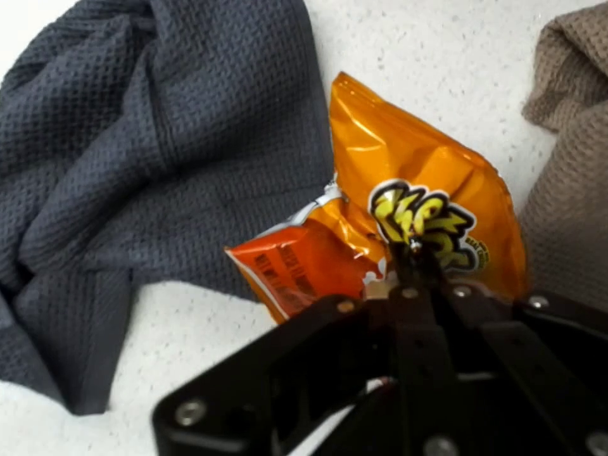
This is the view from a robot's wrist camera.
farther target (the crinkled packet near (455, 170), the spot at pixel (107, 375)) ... The spot at pixel (107, 375)
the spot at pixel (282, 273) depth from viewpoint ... 16.9 cm
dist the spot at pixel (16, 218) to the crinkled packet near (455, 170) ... 20.8 cm
